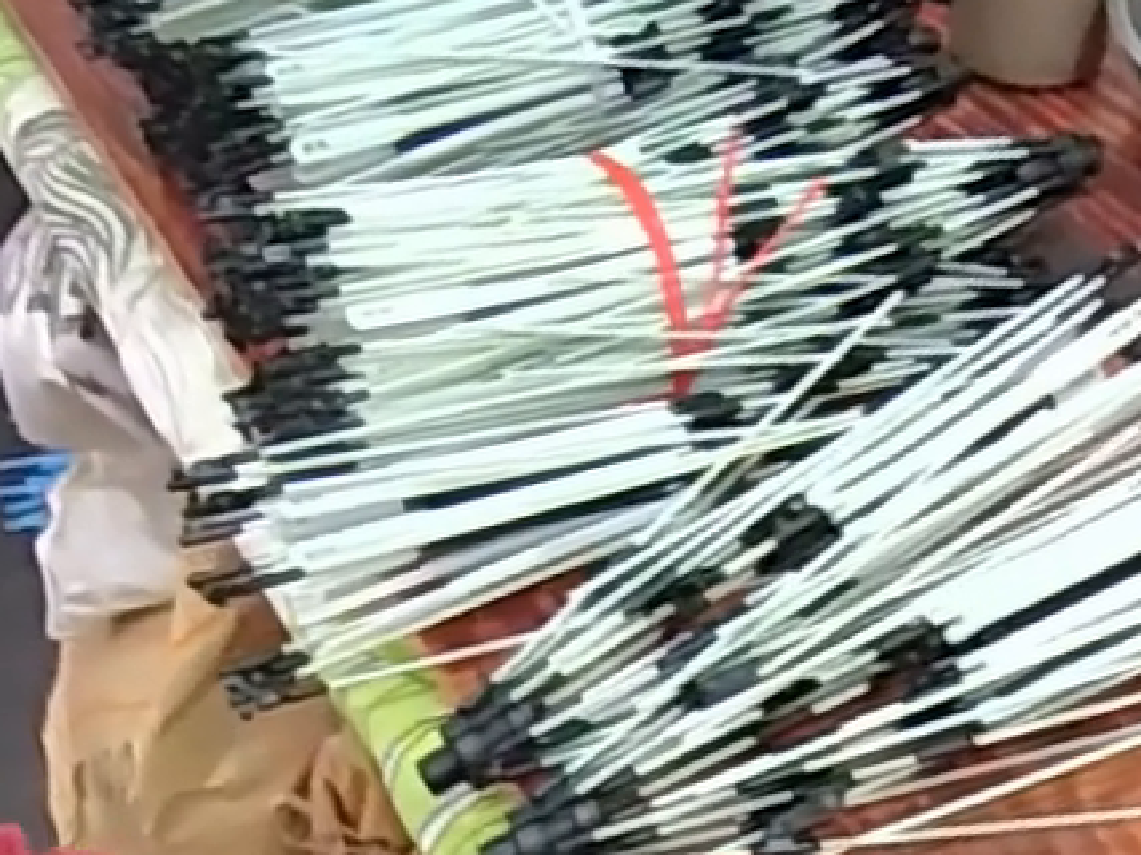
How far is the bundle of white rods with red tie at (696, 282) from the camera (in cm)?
62.2
